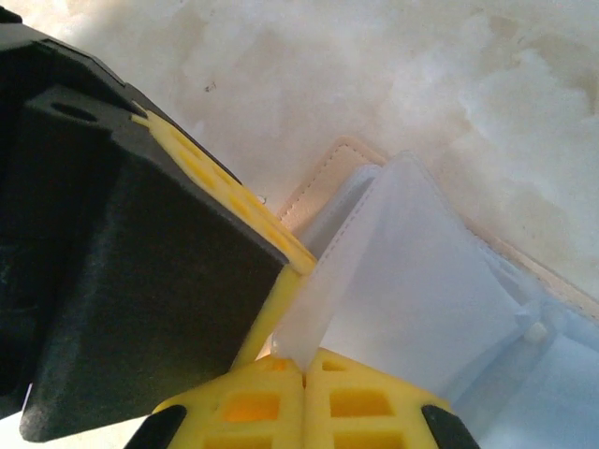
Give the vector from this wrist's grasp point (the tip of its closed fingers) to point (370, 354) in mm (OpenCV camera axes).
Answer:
(20, 2, 16)

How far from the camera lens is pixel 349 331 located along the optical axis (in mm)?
112

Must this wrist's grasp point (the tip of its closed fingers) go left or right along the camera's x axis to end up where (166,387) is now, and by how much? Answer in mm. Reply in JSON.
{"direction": "left", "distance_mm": 28}

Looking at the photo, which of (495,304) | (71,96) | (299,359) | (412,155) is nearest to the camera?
(71,96)

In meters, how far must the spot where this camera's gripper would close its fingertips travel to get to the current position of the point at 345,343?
0.023

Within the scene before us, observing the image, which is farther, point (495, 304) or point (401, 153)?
point (401, 153)

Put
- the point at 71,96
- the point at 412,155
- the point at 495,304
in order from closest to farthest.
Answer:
1. the point at 71,96
2. the point at 495,304
3. the point at 412,155

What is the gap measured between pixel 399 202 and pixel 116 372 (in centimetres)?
9.0

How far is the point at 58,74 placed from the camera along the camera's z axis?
6.5 centimetres

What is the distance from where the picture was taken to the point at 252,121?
5.75 inches

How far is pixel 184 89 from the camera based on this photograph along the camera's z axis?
0.161m

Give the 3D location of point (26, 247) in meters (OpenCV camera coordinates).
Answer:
(-0.041, 0.003, 0.055)

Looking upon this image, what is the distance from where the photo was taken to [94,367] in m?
0.064

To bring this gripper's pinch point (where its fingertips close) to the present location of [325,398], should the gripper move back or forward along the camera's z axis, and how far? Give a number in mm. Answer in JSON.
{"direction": "back", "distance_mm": 27}

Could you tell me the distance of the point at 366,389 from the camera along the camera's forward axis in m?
0.070

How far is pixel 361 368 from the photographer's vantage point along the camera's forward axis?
0.078 meters

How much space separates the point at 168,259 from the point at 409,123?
3.85 inches

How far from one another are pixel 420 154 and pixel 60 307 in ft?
0.354

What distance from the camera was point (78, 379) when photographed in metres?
0.064

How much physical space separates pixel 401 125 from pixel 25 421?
0.413ft

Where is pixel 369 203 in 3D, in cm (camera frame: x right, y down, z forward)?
(2.3, -0.8, 12.0)

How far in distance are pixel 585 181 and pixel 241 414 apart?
0.368 feet

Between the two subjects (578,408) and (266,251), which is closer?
(266,251)

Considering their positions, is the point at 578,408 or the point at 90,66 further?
the point at 578,408

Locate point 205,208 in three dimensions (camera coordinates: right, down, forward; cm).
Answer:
(-1.5, -0.3, 5.8)

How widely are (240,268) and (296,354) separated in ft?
0.097

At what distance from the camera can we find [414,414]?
0.061 m
